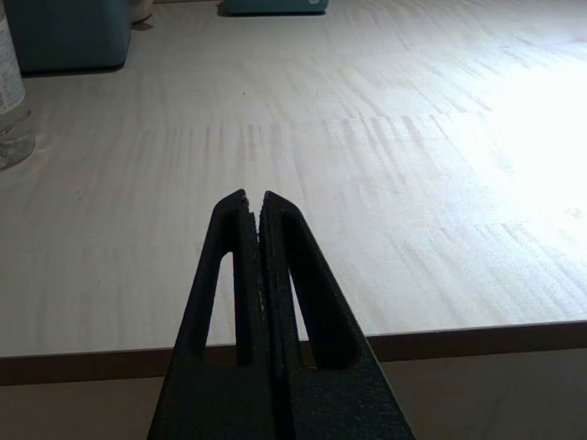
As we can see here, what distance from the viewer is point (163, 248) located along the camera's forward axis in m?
0.230

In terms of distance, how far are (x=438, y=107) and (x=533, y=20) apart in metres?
0.230

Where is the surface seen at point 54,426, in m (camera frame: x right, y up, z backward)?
(-0.096, -0.083, -0.196)

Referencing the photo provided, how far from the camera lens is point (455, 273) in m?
0.234

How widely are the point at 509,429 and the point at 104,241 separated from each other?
0.201m

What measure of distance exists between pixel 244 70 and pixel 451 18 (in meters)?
0.230

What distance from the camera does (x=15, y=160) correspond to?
270 millimetres

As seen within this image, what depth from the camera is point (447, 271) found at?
235 millimetres

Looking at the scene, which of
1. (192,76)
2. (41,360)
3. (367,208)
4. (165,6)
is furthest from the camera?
(165,6)

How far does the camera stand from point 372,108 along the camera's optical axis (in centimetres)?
35.9

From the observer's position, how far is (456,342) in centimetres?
21.0

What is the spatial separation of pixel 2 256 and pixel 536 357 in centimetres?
22.6

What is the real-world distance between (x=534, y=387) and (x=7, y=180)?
10.55 inches

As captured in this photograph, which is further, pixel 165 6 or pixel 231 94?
pixel 165 6

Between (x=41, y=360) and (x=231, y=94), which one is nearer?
(x=41, y=360)

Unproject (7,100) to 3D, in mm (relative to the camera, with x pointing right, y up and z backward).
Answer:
(-145, 61, -249)

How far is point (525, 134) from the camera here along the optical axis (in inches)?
13.54

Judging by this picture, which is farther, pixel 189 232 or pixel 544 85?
pixel 544 85

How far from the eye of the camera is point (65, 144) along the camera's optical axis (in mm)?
294

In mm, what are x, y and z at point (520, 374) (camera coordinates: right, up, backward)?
(90, -63, -228)

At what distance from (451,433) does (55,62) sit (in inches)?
13.71

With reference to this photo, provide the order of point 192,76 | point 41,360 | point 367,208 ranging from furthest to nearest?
point 192,76 > point 367,208 > point 41,360

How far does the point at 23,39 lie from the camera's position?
357 mm
